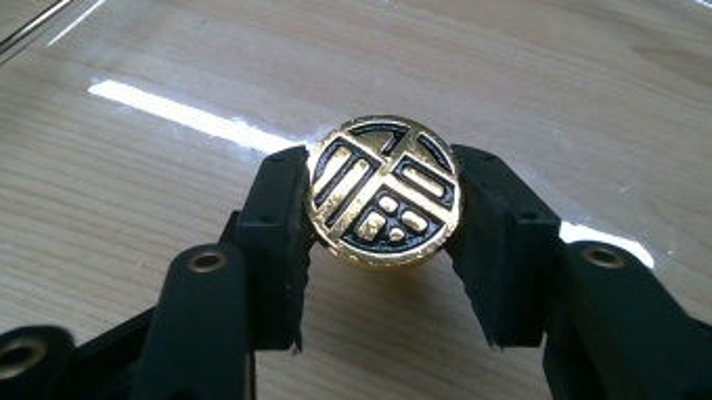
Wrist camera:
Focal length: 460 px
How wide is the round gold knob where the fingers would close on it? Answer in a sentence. I'd estimate 27 mm.
